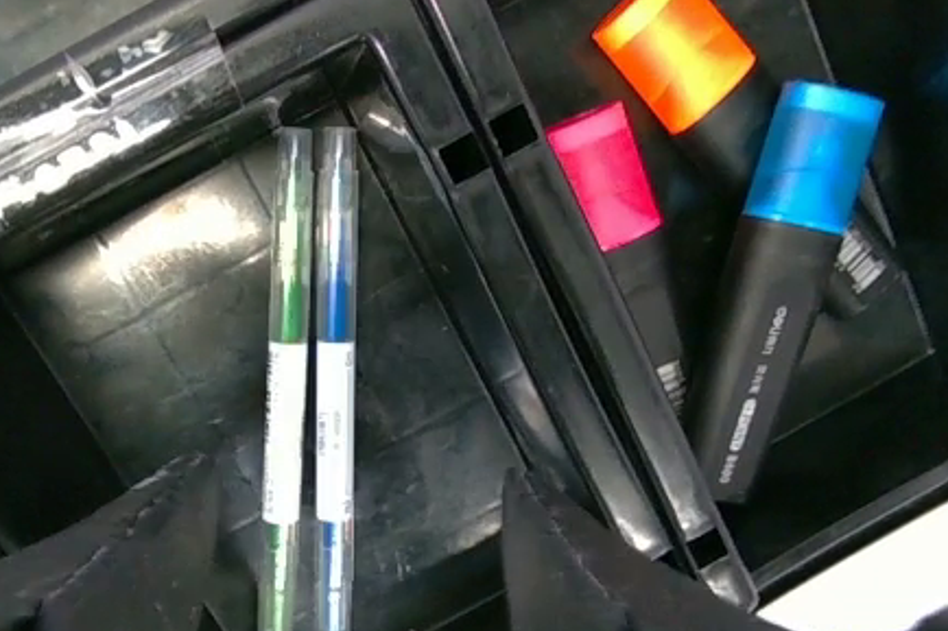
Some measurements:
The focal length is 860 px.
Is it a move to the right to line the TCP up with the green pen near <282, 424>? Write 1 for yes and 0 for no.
0
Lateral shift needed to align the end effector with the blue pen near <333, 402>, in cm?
0.9 left
